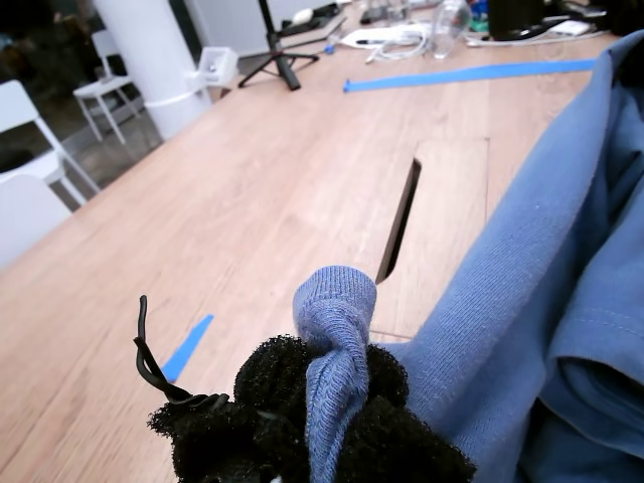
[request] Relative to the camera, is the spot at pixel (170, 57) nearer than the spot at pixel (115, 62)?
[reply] yep
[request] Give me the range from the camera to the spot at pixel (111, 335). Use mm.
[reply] Relative to the camera, the spot at pixel (111, 335) sits at a depth of 356 mm.
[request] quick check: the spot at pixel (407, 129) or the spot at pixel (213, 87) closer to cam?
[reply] Between the spot at pixel (213, 87) and the spot at pixel (407, 129), the nearer to the camera turns out to be the spot at pixel (407, 129).
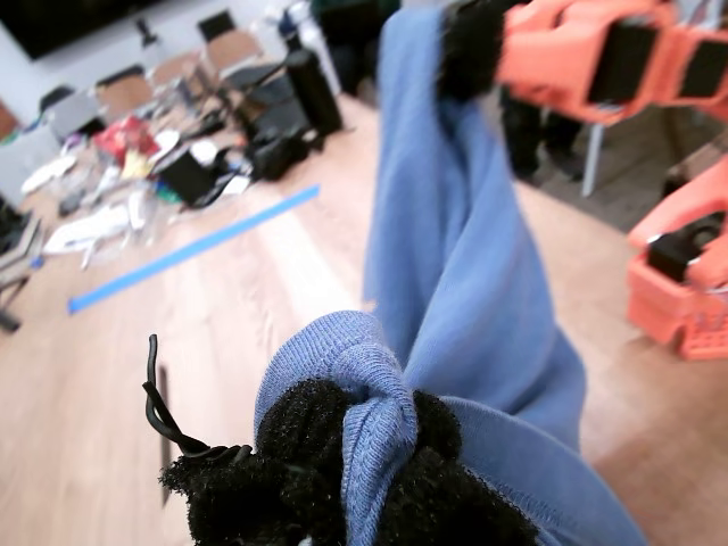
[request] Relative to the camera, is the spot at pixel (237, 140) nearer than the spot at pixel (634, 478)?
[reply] nope
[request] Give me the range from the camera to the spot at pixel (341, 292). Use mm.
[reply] Relative to the camera, the spot at pixel (341, 292) sits at a depth of 573 mm.
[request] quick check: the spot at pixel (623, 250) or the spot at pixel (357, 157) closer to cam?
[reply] Between the spot at pixel (357, 157) and the spot at pixel (623, 250), the nearer to the camera turns out to be the spot at pixel (623, 250).
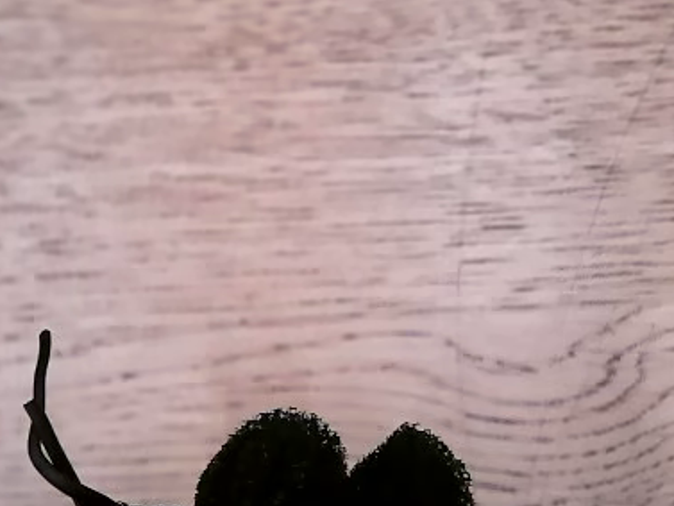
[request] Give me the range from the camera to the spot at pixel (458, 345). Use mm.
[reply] Relative to the camera, the spot at pixel (458, 345) sits at a depth of 134 mm.
